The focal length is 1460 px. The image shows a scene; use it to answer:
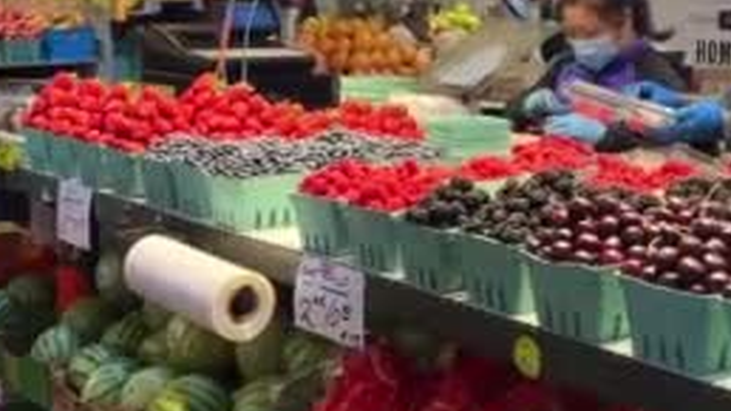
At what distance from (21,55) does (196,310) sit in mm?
3964

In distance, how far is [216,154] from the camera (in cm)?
283

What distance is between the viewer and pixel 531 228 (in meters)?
2.01

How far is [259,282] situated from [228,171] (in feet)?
0.97

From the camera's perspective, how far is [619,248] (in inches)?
74.1

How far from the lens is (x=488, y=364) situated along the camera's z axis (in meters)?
2.52

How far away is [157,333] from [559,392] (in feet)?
4.44

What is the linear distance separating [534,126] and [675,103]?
571 millimetres

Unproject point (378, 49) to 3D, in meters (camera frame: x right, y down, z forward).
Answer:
(0.07, -0.82, 7.66)

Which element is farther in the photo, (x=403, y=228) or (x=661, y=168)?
(x=661, y=168)

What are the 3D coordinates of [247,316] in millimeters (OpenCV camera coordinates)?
(-198, 187, 2543)

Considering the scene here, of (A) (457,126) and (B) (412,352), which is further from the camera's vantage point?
(A) (457,126)

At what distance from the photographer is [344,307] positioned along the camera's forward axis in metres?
2.33

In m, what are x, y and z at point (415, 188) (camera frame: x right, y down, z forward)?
(0.08, -0.03, 2.31)

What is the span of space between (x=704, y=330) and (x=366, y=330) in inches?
30.0

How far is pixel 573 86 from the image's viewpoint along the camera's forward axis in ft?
11.3

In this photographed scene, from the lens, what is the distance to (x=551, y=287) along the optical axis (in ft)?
6.23

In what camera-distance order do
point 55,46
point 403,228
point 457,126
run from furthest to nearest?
point 55,46 → point 457,126 → point 403,228

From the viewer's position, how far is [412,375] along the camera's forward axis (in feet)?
8.63

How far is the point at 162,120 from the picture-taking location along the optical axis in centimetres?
320

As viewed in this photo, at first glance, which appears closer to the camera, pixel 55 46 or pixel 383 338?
pixel 383 338

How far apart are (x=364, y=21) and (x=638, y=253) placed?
6.62m

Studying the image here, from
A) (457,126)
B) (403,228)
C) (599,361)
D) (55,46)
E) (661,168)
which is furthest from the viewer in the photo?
(55,46)
